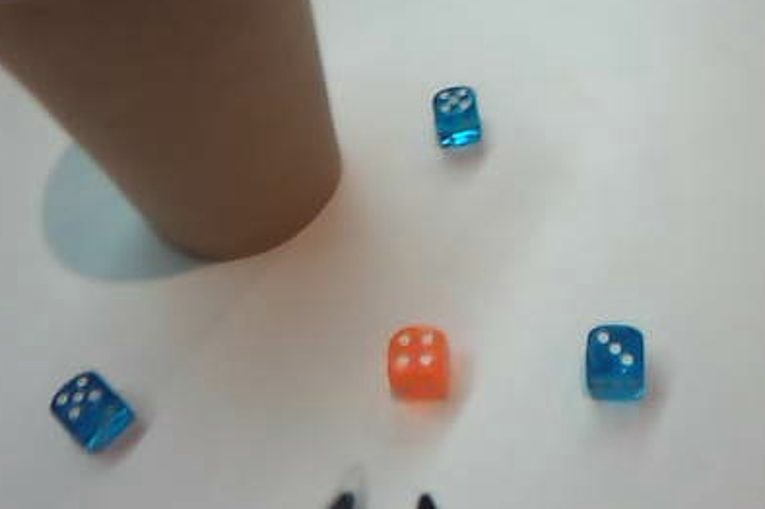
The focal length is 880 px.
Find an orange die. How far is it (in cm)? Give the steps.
Location: (420, 360)
Edges: (419, 325), (419, 399)
Size in the image = 399 - 325 = 74 px
True size ≈ 1.5 cm
Depth = focal length · true size / size in the image = 880 · 1.5 / 74 = 17.8 cm
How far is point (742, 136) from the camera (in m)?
0.225
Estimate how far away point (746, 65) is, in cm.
24.1
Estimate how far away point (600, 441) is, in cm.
17.8
